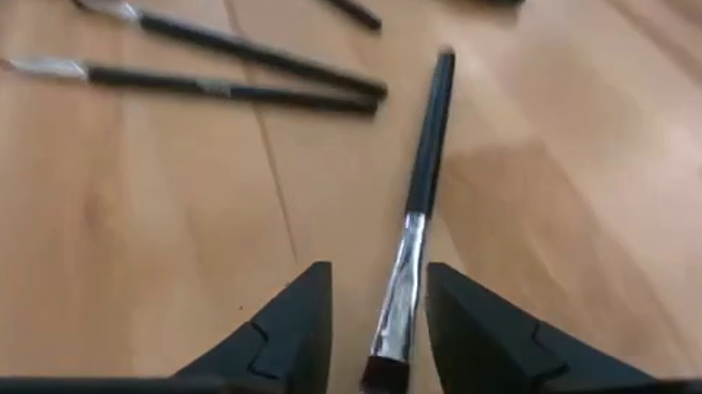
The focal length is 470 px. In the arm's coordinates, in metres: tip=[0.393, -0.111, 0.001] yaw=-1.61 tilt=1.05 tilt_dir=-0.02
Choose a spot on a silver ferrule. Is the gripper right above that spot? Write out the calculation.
Silver ferrule: pixel (391, 345)
Going straight down, the gripper lands at: (380, 310)
Gap right in the image ≈ 0.001 m
Gap up in the image ≈ -0.009 m
Image right, in the arm's axes = (cos(yaw), sin(yaw)) = (cos(-1.61), sin(-1.61)) = (-0.039, -0.999)
Image up, in the arm's axes = (-sin(yaw), cos(yaw)) = (0.999, -0.039)
Move = gap right × image right + gap up × image up = 0.001 × (-0.039, -0.999) + (-0.009) × (0.999, -0.039) = (-0.009, -0.001) m
New position = tip + move = (0.393, -0.111) + (-0.009, -0.001) = (0.384, -0.112) m
Distance to move = √((-0.009)² + (-0.001)²) = 0.009 m
Lined up (within 0.02 m)? 0.009 < 0.02, so yes
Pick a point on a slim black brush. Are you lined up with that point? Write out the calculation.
Slim black brush: pixel (385, 378)
Going straight down, the gripper lands at: (380, 310)
Gap right in the image ≈ 0.000 m
Gap up in the image ≈ -0.017 m
Image right, in the arm's axes = (cos(yaw), sin(yaw)) = (cos(-1.61), sin(-1.61)) = (-0.039, -0.999)
Image up, in the arm's axes = (-sin(yaw), cos(yaw)) = (0.999, -0.039)
Move = gap right × image right + gap up × image up = 0.000 × (-0.039, -0.999) + (-0.017) × (0.999, -0.039) = (-0.017, 0.001) m
New position = tip + move = (0.393, -0.111) + (-0.017, 0.001) = (0.376, -0.110) m
Distance to move = √((-0.017)² + 0.001²) = 0.017 m
Lined up (within 0.02 m)? 0.017 < 0.02, so yes
